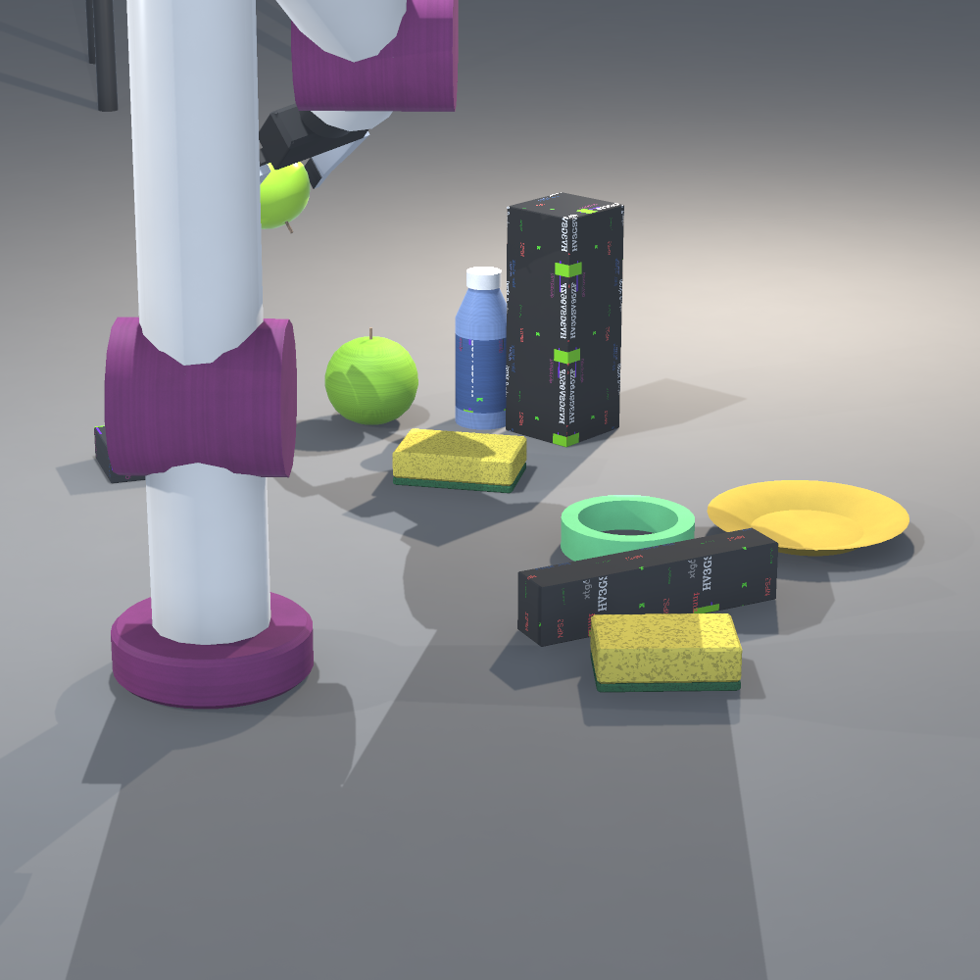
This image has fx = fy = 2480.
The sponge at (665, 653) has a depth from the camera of 5.3 feet.
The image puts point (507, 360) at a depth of 7.0 feet.
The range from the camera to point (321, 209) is 9.6 feet.
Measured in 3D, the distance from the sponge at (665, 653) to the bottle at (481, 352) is 1.8 feet.
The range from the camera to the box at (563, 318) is 6.8 feet.
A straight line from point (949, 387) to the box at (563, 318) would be 1.4 feet long.
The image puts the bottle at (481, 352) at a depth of 7.0 feet.
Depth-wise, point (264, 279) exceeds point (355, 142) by 2.3 feet.
